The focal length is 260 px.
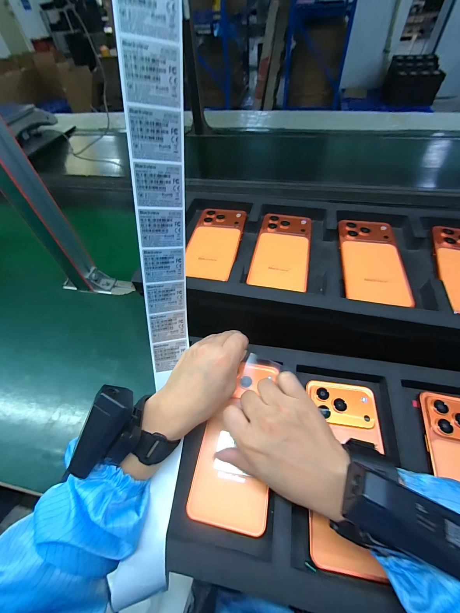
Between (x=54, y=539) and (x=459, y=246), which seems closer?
(x=54, y=539)

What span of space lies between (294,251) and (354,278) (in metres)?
0.09

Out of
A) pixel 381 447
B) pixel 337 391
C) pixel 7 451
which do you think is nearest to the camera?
pixel 381 447

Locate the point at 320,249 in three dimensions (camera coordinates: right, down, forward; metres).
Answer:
(0.132, -0.083, 0.373)

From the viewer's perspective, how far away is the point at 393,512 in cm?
14.7

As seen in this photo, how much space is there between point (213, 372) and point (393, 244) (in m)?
0.31

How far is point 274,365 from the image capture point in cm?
29.9

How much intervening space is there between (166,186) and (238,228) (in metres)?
0.19

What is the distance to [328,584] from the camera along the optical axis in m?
0.20

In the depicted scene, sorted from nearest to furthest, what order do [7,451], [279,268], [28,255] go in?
[279,268], [7,451], [28,255]

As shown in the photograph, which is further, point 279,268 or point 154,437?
point 279,268

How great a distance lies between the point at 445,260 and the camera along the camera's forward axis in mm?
330

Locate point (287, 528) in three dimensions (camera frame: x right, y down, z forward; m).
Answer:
(0.050, 0.194, 0.223)

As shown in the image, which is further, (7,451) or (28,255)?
(28,255)

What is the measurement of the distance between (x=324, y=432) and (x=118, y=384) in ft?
1.17

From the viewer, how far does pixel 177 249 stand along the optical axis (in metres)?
0.26

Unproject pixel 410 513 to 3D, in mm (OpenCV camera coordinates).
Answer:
(104, 120, 148)

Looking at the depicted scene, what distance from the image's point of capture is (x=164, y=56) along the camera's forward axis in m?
0.18

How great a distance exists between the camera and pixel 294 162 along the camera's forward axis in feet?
8.02

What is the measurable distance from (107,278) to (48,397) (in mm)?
274

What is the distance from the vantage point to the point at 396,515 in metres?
0.15

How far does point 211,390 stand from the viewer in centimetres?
24.9

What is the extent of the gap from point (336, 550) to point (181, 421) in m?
0.17
